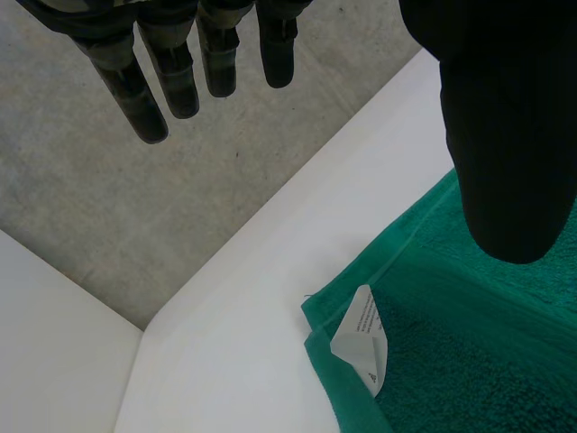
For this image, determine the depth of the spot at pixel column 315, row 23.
61.0 centimetres
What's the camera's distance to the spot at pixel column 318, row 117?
64.9 centimetres
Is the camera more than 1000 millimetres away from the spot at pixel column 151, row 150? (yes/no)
No
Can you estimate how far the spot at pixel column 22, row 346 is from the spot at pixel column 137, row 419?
16.6 centimetres
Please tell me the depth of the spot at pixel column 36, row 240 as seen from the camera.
58.7 centimetres
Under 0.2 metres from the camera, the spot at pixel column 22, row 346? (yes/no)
No
